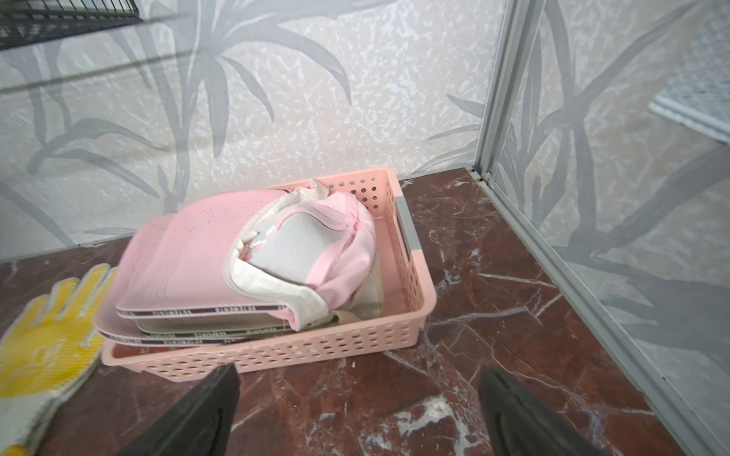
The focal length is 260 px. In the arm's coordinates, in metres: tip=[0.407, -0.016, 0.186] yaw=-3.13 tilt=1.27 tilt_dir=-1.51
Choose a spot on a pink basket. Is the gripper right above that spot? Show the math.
Pink basket: pixel (391, 331)
Going straight down, the gripper lands at: (388, 454)
Error right in the picture: about 0.012 m
Error up in the picture: about 0.077 m
Picture right, in the arm's axes = (cos(yaw), sin(yaw)) = (cos(-3.13), sin(-3.13)) = (-1.000, -0.012)
Picture up, in the arm's axes = (-sin(yaw), cos(yaw)) = (0.012, -1.000)
Move = error right * picture right + error up * picture up = 0.012 * (-1.000, -0.012) + 0.077 * (0.012, -1.000) = (-0.011, -0.077) m
Goal = tip + move = (0.407, -0.016) + (-0.011, -0.077) = (0.396, -0.093) m
Distance to move = sqrt((-0.011)^2 + (-0.077)^2) = 0.078 m
Lined up (within 0.02 m)? 0.078 >= 0.02, so no
